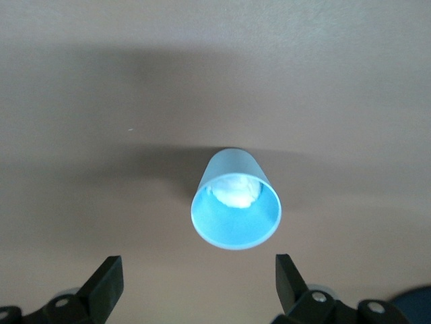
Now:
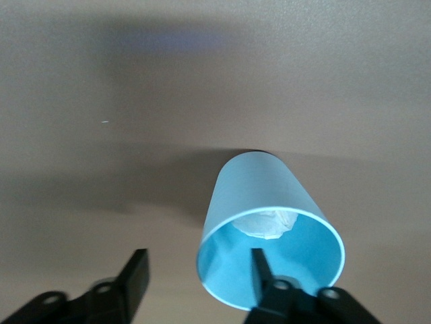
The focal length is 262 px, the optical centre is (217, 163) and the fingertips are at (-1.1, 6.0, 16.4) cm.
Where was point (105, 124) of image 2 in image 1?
[130, 131]
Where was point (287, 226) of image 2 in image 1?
[255, 198]
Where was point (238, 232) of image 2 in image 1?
[221, 204]
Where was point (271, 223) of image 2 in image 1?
[243, 196]
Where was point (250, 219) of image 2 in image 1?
[228, 193]
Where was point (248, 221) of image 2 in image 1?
[227, 195]
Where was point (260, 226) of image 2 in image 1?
[236, 199]
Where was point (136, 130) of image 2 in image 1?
[152, 135]
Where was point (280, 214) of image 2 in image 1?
[248, 189]
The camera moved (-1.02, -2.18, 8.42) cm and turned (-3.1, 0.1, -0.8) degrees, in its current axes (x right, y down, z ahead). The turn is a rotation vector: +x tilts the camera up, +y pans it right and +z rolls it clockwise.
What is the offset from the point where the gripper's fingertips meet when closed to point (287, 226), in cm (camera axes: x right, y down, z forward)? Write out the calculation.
Match in image 1: (255, 198)
Lens distortion: small
Without the rotation = (255, 198) rotated by (3.1, -0.1, 0.8) degrees = (254, 184)
Disparity in y = 184 - 226 = -42 px
Pixels from centre = 184 - 163 = 21 px
Depth = (focal length · move down - pixels from centre · move ahead) / disparity = (262 · (-2.18) - 21 · 8.42) / (-42) = (-571.16 - 176.82) / (-42) = -747.98 / (-42) = 17.8 cm
Right of the camera = (x - centre x) · depth / focal length = (287 - 217) · 17.8 / 262 = 4.8 cm
Down from the camera = (y - centre y) · depth / focal length = (226 - 163) · 17.8 / 262 = 4.3 cm
From the fingertips = (right, down, depth) - fingertips = (4.8, 4.3, 17.8) - (-1.1, 6.0, 16.4) = (5.9, -1.7, 1.4) cm
Would closing now pinch that exact spot? no
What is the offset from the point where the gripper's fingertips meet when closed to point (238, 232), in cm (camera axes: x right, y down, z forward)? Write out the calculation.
Match in image 1: (221, 204)
Lens distortion: small
Without the rotation = (221, 204) rotated by (3.1, -0.1, 0.8) degrees = (220, 190)
Disparity in y = 190 - 232 = -42 px
Pixels from centre = 190 - 163 = 27 px
Depth = (focal length · move down - pixels from centre · move ahead) / disparity = (262 · (-2.18) - 27 · 8.42) / (-42) = (-571.16 - 227.34) / (-42) = -798.5 / (-42) = 19.0 cm
Right of the camera = (x - centre x) · depth / focal length = (238 - 217) · 19.0 / 262 = 1.5 cm
Down from the camera = (y - centre y) · depth / focal length = (232 - 163) · 19.0 / 262 = 5.0 cm
From the fingertips = (right, down, depth) - fingertips = (1.5, 5.0, 19.0) - (-1.1, 6.0, 16.4) = (2.6, -1.0, 2.6) cm
Would closing now pinch that exact spot? no
